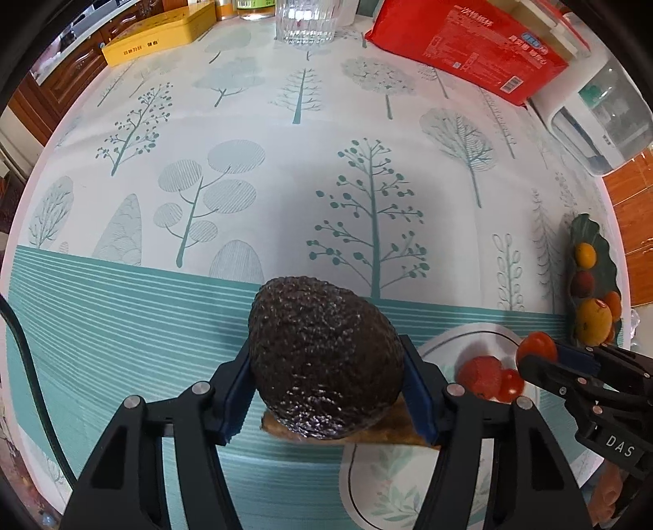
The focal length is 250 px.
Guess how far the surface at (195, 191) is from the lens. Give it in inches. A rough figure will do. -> 6
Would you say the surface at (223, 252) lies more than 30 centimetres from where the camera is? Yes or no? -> No.
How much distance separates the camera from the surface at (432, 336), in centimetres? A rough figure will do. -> 15
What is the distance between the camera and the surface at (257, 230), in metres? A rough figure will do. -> 0.15
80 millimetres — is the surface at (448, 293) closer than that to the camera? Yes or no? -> No.
